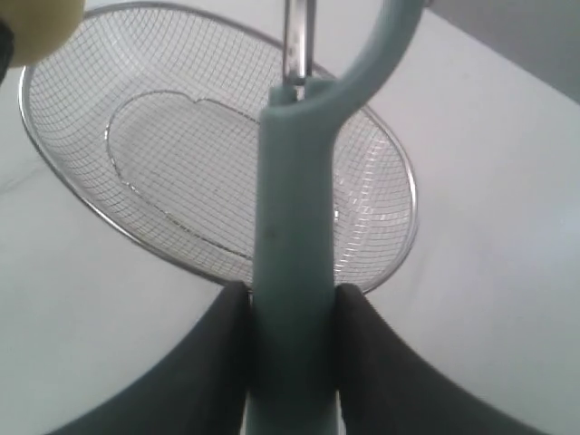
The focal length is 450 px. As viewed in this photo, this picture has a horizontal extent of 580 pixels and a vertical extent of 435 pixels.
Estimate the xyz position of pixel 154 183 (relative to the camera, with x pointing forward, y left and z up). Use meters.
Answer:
(0.369, 0.111, 0.012)

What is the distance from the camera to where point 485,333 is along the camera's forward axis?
0.385 metres

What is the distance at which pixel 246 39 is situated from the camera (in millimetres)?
390

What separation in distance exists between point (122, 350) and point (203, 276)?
87mm

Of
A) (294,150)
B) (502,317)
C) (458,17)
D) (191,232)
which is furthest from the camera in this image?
(458,17)

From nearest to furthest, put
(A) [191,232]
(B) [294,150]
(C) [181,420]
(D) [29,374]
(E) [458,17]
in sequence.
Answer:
(C) [181,420] → (B) [294,150] → (D) [29,374] → (A) [191,232] → (E) [458,17]

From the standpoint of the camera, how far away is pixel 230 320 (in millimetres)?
95

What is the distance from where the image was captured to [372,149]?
38.8 centimetres

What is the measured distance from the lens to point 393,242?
1.133ft

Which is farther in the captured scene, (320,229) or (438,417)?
(320,229)

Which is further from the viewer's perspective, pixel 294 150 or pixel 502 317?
pixel 502 317

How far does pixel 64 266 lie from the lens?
32.3 cm

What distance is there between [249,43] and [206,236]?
17.3 cm

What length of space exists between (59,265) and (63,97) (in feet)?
0.455

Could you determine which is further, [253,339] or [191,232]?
[191,232]

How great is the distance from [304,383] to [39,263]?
286 millimetres

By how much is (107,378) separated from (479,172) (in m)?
0.393

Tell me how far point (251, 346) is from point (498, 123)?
49.6 centimetres

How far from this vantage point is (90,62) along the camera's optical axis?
0.377 meters

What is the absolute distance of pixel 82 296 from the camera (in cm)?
31.7

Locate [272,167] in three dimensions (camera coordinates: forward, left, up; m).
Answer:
(0.103, 0.004, 0.007)

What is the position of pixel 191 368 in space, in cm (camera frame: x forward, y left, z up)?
(7.8, 1.7, -2.9)

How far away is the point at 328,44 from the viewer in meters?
0.506
